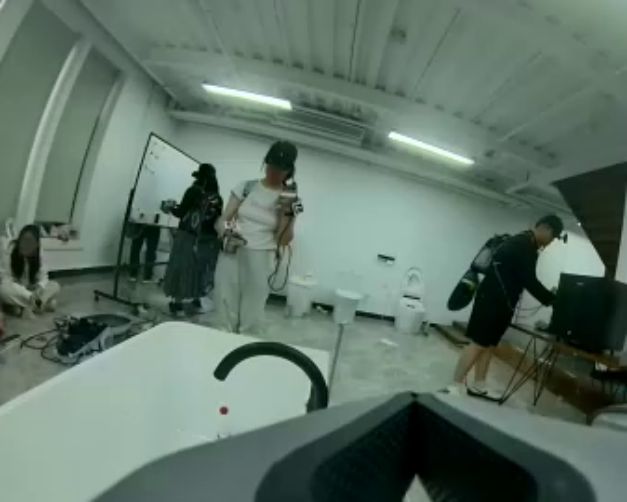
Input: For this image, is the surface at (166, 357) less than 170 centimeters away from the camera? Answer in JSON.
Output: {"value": true}
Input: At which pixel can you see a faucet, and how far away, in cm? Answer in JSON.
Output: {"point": [317, 382], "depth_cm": 47}
